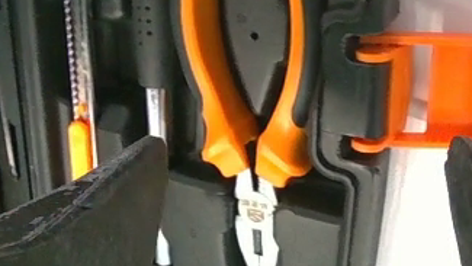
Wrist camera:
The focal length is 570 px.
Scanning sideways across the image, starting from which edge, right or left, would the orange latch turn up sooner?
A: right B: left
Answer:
A
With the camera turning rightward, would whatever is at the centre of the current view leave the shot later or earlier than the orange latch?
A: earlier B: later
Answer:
A
